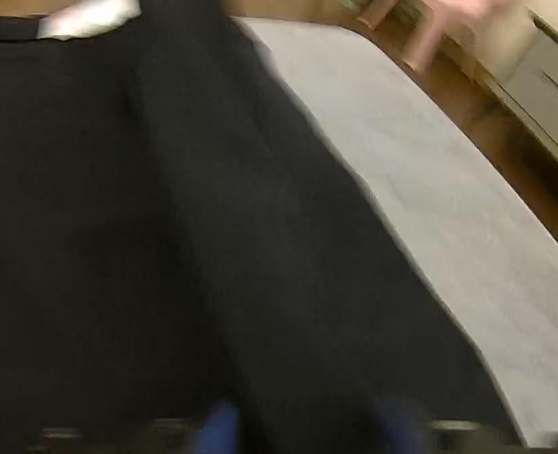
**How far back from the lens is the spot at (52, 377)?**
144 millimetres

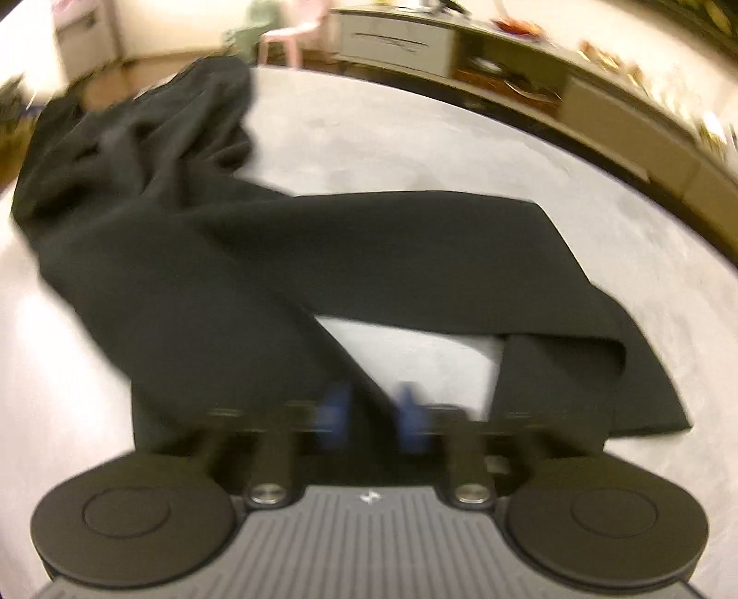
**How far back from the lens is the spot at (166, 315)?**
155 millimetres

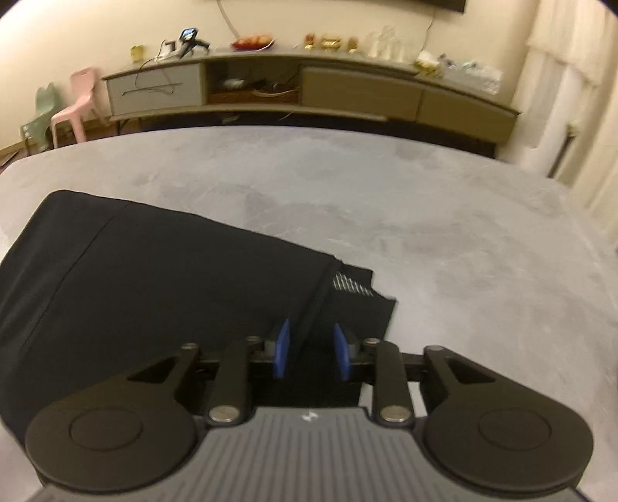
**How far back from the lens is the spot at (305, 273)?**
186 millimetres

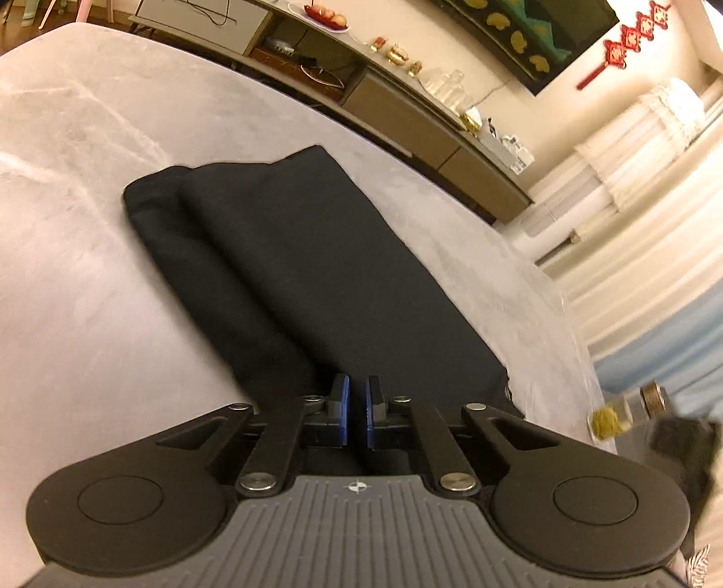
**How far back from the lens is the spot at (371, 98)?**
1277 millimetres

